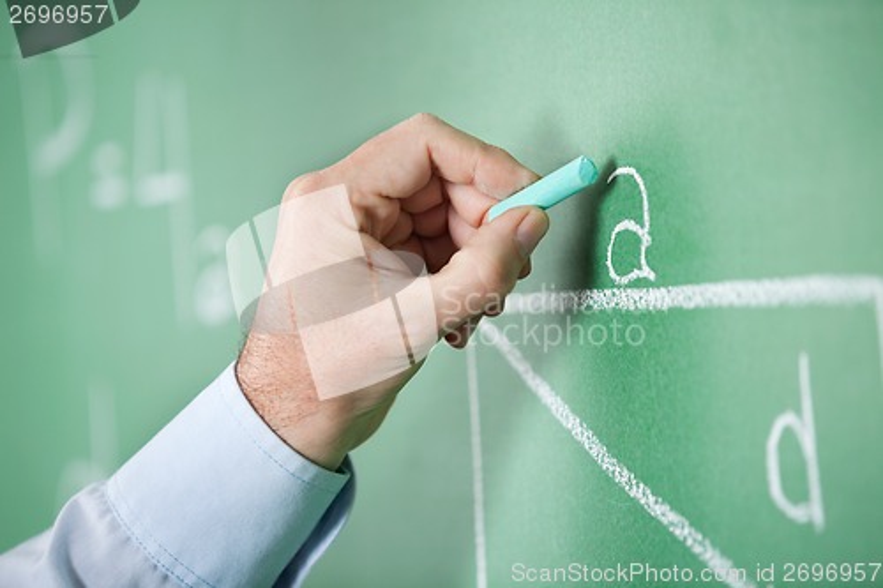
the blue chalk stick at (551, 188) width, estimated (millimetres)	9
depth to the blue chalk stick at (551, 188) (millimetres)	476
